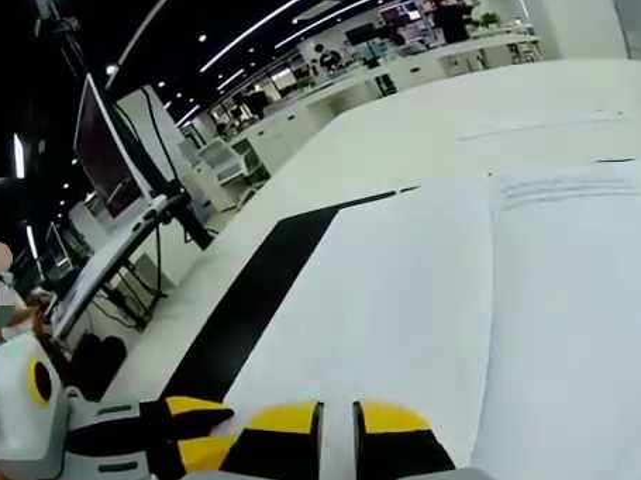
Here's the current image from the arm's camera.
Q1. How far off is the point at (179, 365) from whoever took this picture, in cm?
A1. 27.2

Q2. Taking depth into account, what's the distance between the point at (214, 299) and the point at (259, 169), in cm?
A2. 300.2

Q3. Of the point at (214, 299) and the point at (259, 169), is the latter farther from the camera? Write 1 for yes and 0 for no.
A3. 1

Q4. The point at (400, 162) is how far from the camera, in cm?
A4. 39.4

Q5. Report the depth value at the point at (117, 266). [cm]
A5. 35.7

